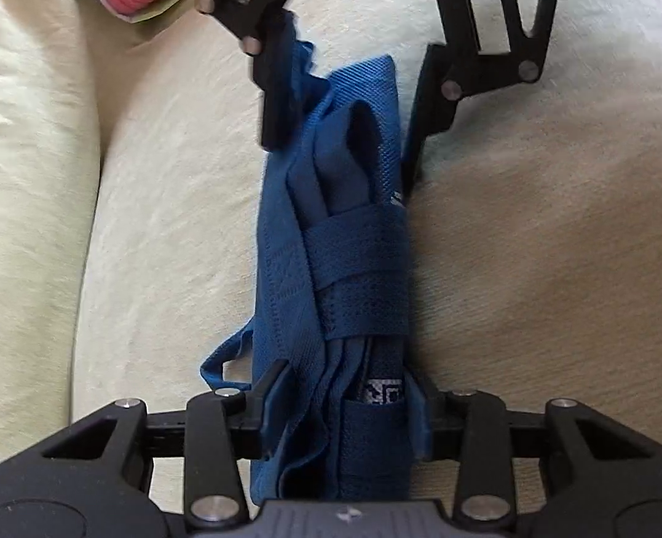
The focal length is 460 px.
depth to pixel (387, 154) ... 6.1 in.
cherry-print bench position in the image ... Can't see any cherry-print bench.
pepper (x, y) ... Pepper not visible.
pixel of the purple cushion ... Not found.
